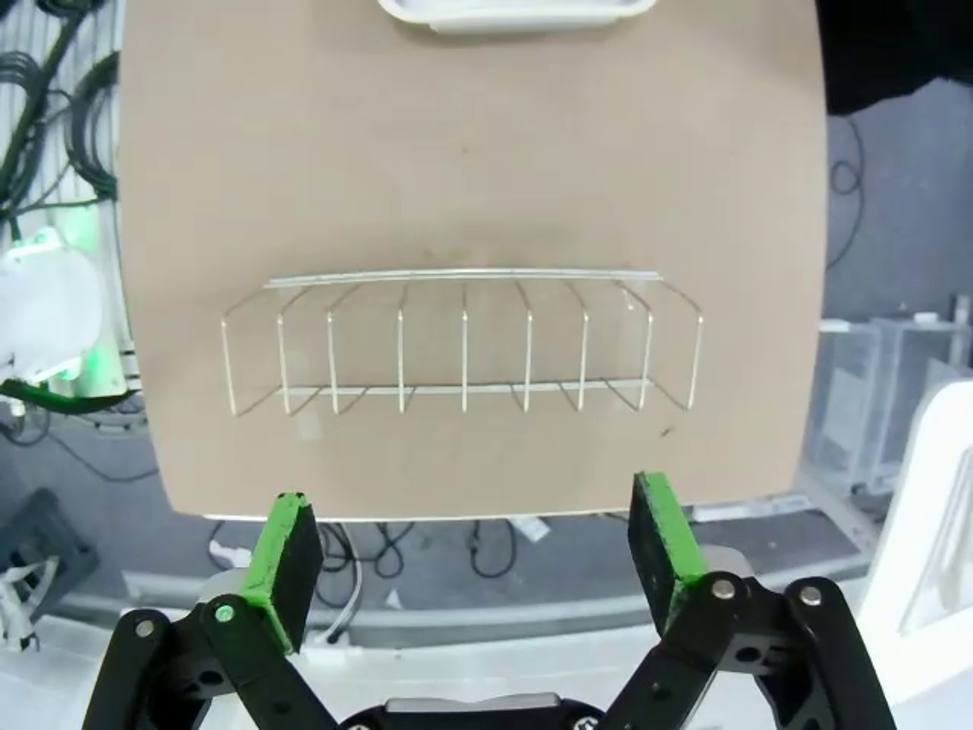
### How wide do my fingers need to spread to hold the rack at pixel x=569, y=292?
About 10.9 centimetres, judging by the image.

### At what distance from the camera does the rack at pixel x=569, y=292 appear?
Roughly 41.3 centimetres.

